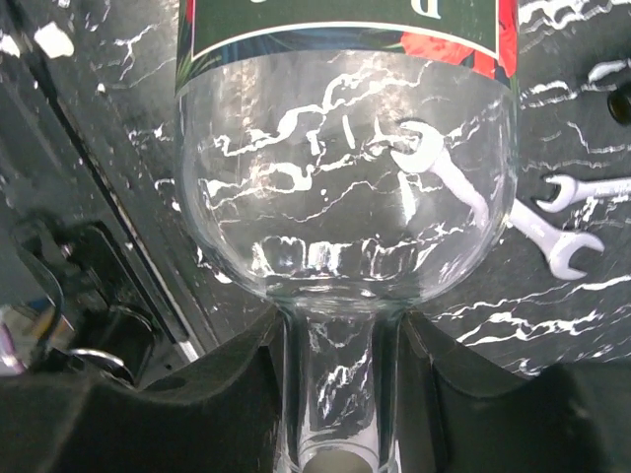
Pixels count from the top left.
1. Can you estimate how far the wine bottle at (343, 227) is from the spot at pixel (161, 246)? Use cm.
They're about 30.0 cm apart.
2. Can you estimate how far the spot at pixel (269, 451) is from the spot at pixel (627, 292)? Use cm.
They're about 43.8 cm apart.
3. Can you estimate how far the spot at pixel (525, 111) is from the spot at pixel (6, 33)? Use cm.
They're about 34.9 cm apart.
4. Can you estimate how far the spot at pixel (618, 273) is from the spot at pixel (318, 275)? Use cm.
They're about 40.4 cm apart.
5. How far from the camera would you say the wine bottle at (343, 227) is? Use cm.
Depth: 8.6 cm.
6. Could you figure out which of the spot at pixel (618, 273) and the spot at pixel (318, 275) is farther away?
The spot at pixel (618, 273) is further.
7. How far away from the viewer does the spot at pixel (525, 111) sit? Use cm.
Estimated at 30.4 cm.
